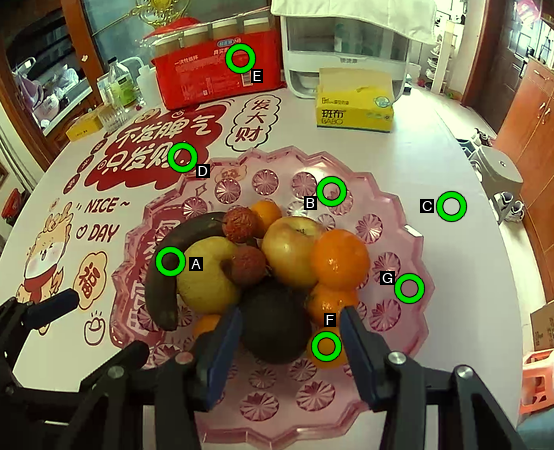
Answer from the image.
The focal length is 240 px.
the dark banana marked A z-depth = 198mm
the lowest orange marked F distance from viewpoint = 153mm
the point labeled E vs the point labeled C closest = The point labeled C
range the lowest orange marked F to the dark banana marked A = 147mm
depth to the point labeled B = 246mm
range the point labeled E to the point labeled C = 495mm
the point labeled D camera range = 388mm
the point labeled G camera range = 166mm
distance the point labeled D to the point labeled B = 276mm
